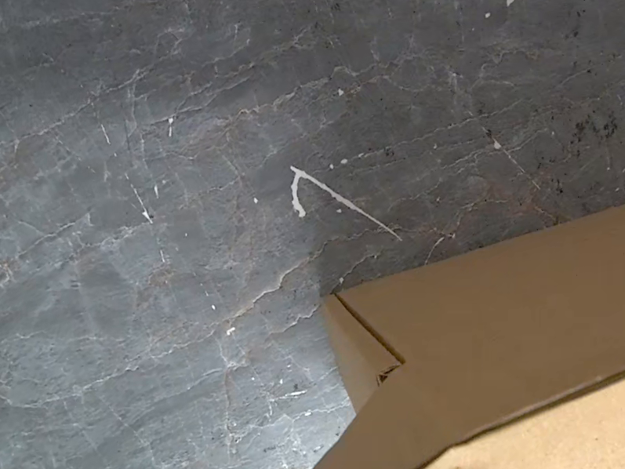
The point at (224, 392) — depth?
11.1 in
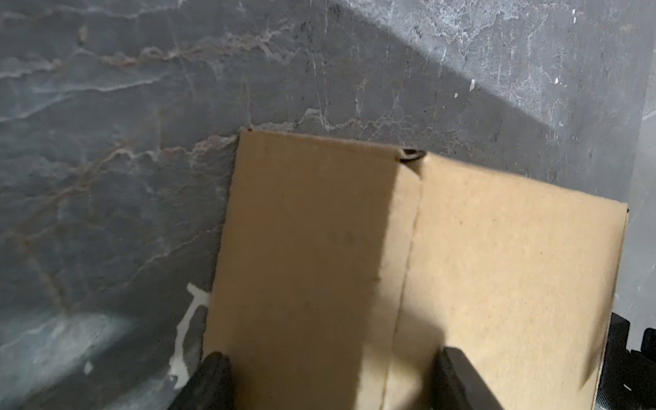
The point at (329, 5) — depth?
4.6 in
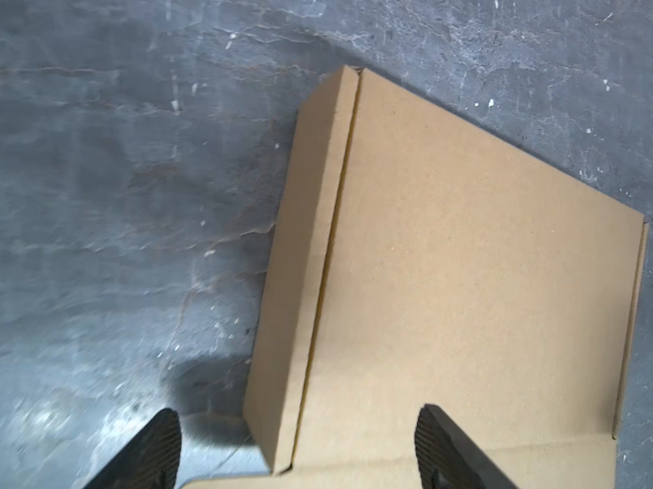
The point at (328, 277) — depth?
5.4 in
